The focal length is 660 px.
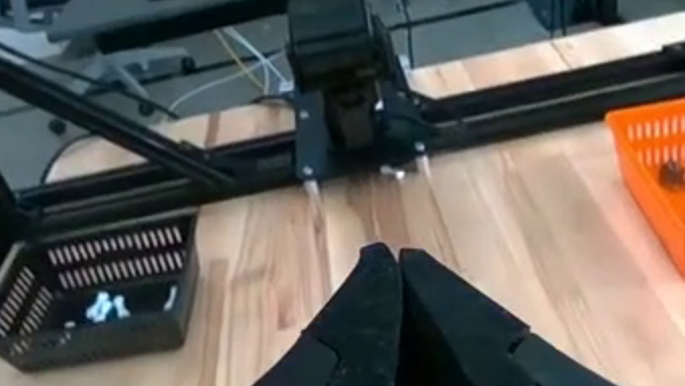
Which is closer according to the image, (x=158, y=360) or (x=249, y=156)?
(x=158, y=360)

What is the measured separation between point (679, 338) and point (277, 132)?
0.448 meters

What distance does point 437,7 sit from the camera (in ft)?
10.025

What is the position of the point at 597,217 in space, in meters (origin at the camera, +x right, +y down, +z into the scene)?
(0.202, 0.019, 0.520)

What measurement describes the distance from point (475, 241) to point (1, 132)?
2687 millimetres

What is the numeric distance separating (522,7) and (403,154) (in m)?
2.501

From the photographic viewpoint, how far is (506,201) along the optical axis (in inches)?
21.95

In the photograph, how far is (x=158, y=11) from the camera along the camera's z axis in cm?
96.0

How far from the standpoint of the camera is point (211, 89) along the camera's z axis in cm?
279.6

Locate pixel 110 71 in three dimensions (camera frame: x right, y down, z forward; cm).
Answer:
(-103.1, -53.9, 287.1)

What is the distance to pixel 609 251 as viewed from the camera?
0.488m

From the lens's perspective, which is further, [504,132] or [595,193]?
[504,132]

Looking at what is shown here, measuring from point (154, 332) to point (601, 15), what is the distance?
2.552 meters

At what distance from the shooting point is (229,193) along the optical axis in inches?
25.05

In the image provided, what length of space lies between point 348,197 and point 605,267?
0.761 ft

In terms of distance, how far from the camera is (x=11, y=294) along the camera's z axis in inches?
20.42

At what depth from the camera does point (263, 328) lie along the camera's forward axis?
1.634ft

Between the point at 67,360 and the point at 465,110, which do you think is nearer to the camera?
the point at 67,360

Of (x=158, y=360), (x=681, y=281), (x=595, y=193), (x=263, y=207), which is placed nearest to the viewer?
(x=681, y=281)

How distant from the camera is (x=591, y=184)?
55.2 centimetres

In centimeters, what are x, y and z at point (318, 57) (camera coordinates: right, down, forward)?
(-2.1, -11.6, 55.3)

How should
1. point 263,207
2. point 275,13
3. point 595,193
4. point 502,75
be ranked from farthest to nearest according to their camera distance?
point 275,13
point 502,75
point 263,207
point 595,193

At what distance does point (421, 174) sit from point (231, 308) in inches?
8.47
